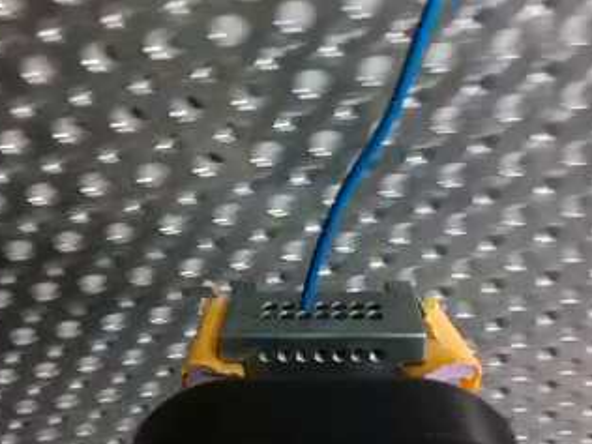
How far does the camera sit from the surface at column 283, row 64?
17.2 centimetres
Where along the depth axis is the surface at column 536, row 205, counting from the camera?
19.4 centimetres
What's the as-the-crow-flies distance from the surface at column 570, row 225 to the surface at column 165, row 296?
15.2 centimetres
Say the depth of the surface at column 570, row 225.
19.8 centimetres
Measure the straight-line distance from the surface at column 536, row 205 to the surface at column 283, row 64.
9.9 centimetres
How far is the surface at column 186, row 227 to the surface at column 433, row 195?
8.8 centimetres
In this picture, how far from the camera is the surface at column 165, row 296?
22.2 centimetres
